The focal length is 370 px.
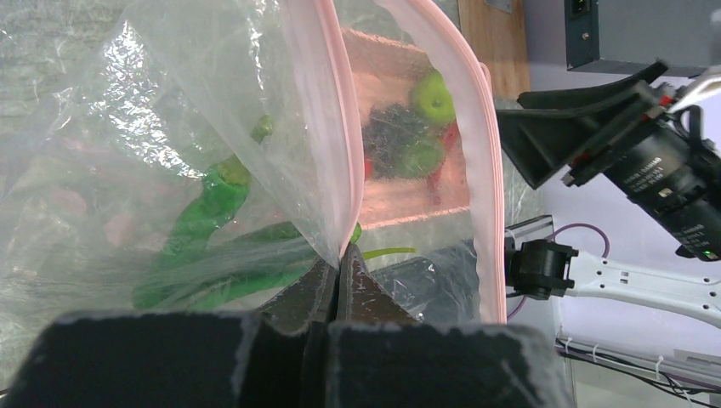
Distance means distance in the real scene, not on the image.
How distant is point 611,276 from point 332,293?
1.777 ft

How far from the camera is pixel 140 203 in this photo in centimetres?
32.3

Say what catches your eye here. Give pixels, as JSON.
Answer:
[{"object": "clear zip-top bag", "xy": [170, 127]}, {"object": "pale pink zipper", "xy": [347, 102]}]

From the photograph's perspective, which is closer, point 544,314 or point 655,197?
point 655,197

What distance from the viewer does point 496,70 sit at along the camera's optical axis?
69.8 cm

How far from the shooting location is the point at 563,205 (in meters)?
0.810

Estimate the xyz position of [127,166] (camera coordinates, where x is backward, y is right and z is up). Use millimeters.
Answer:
(-317, -202, 35)

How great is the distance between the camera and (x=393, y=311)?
8.1cm

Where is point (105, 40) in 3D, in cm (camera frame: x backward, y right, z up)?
(-31.5, -22.1, 14.4)

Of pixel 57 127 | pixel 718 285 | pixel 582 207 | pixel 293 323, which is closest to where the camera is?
pixel 293 323

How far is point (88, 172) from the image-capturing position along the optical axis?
0.994ft

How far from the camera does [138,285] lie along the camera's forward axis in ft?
1.039

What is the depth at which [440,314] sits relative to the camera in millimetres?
570

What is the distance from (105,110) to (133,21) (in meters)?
0.087

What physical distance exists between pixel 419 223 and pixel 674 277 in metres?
0.340

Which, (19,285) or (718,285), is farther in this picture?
(718,285)

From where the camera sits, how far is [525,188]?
0.773 meters

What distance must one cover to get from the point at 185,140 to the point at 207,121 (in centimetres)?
2.9
